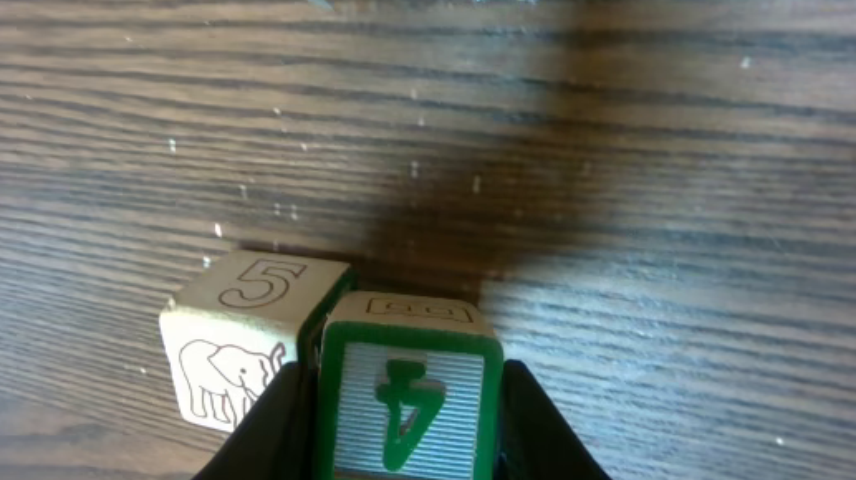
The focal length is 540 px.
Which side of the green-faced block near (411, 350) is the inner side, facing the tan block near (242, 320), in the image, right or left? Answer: left
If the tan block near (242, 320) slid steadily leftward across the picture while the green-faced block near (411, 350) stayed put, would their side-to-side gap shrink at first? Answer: no
